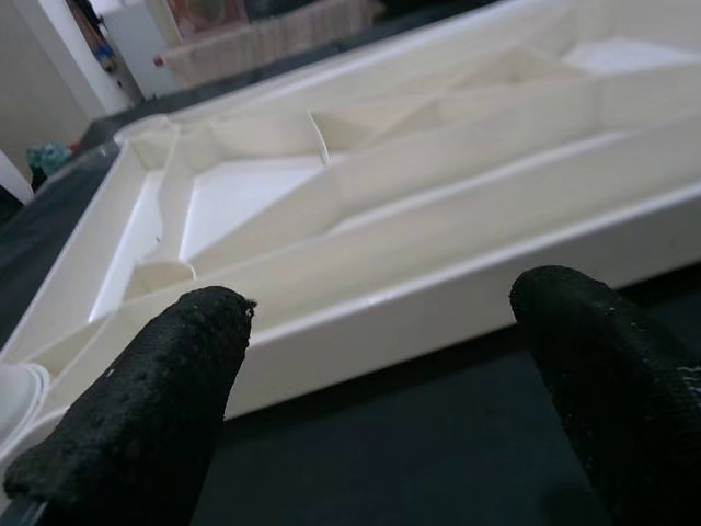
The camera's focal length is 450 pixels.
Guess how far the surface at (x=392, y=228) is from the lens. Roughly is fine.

I'd say 16 cm.

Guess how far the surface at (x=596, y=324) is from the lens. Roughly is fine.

I'd say 7 cm.

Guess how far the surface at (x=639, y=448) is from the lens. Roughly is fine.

I'd say 6 cm.

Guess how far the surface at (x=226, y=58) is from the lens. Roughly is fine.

I'd say 101 cm.

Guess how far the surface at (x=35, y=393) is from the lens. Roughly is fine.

I'd say 14 cm.

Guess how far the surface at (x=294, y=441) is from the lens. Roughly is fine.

I'd say 15 cm.

